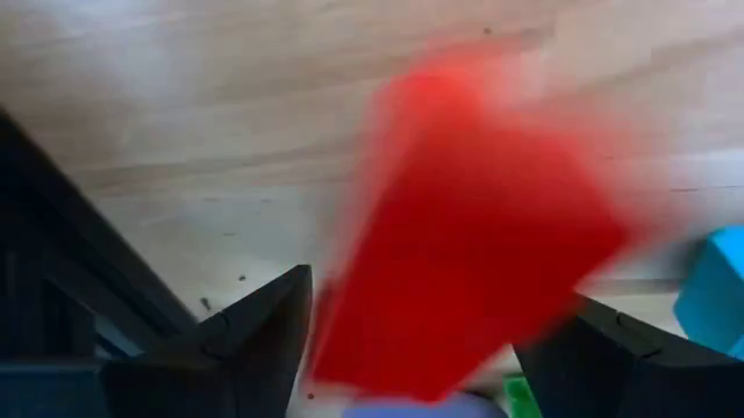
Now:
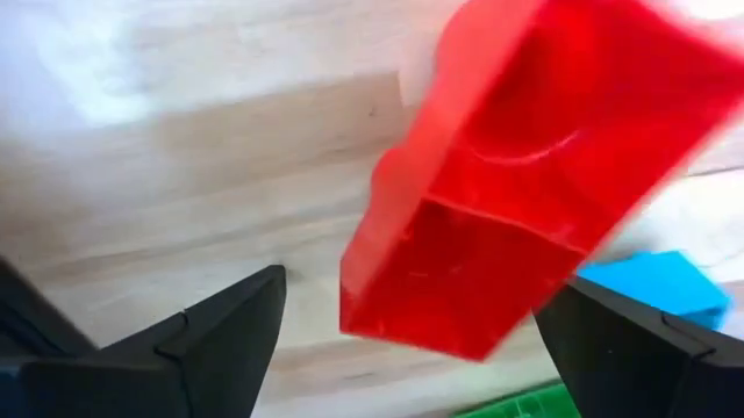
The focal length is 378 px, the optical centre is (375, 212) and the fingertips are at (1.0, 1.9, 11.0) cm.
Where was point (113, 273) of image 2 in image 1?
[163, 186]
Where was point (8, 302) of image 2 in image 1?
[58, 208]
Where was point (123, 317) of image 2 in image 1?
[175, 237]
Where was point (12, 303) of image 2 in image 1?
[62, 210]
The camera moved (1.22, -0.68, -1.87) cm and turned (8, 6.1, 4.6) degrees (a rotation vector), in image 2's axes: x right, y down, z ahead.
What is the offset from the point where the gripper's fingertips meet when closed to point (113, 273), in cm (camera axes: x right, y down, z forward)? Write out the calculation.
In image 1: (163, 186)
Lens distortion: small, but the parallax is too slight for a reliable depth
Depth by eye: about 10.9 cm
Right of the camera: about -7.7 cm
Down from the camera: about 1.8 cm
Offset = (right, down, depth) - fingertips = (-7.7, 1.8, 10.9) - (1.0, 1.9, 11.0) = (-8.7, -0.1, -0.1) cm
Between the fingers? no
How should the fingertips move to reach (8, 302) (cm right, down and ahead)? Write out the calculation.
In image 1: (58, 208)
Lens distortion: small
With the camera's turn undone = (58, 208) rotated by (-8, -6.1, -4.6) degrees = (-20, 294)
Disparity in x = -20 - 8 = -28 px
Pixels from centre = -20 - 375 = -395 px
Depth = (focal length * move right - pixels from centre * move ahead) / disparity = (378 * 1.22 - (-395) * (-1.87)) / (-28) = (461.16 - 738.65) / (-28) = -277.49 / (-28) = 9.9 cm
Right of the camera: about -9.8 cm
Down from the camera: about 2.4 cm
Offset = (right, down, depth) - fingertips = (-9.8, 2.4, 9.9) - (1.0, 1.9, 11.0) = (-10.8, 0.5, -1.1) cm
Between the fingers? no
